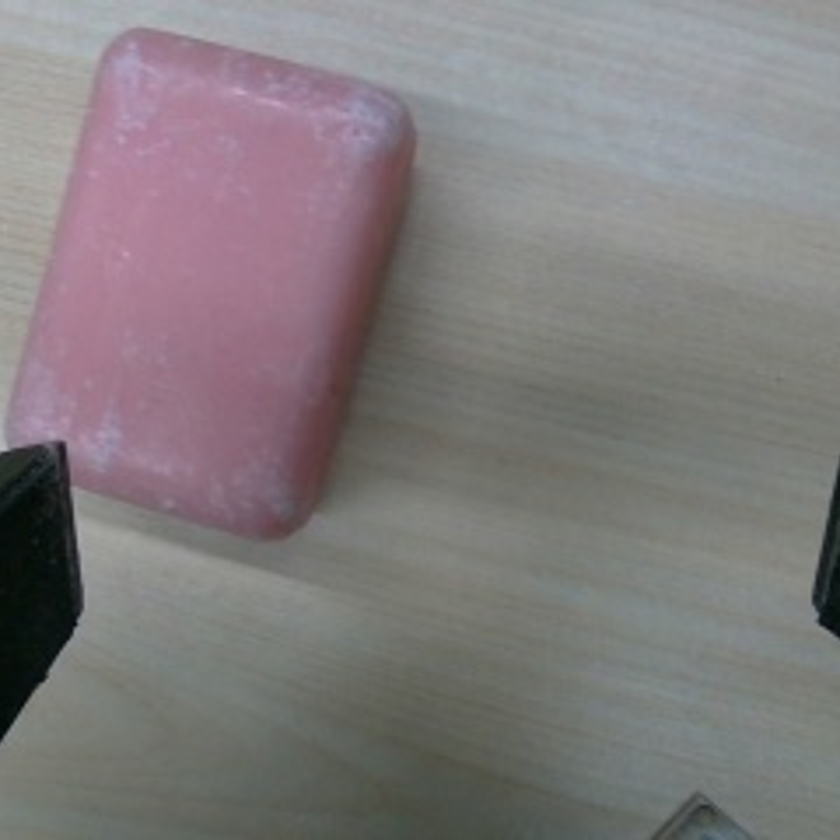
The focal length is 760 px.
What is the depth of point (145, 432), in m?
0.122
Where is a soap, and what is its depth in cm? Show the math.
Position in the image: (232, 218)
Endpoints: (153, 504), (272, 61)
Apparent size = √((272 - 153)² + (504 - 61)²) = 459 px
True size ≈ 7.3 cm
Depth = focal length × true size / apparent size = 760 × 7.3 / 459 = 12.1 cm
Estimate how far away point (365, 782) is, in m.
0.151
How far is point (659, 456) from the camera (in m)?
0.144
